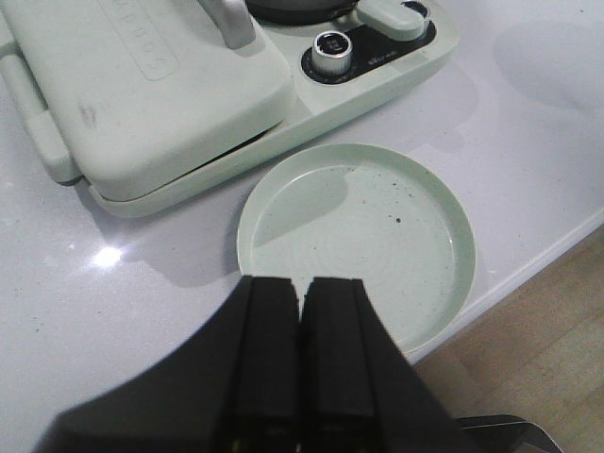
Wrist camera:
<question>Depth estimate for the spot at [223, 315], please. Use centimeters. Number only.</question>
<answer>9.4</answer>
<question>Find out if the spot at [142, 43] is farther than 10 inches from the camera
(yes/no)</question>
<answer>Yes</answer>
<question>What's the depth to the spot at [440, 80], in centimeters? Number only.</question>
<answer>47.2</answer>
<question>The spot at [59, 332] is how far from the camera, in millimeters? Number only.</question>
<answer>339</answer>
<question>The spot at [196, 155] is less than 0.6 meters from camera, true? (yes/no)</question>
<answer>Yes</answer>
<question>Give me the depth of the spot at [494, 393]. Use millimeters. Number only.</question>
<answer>1033</answer>
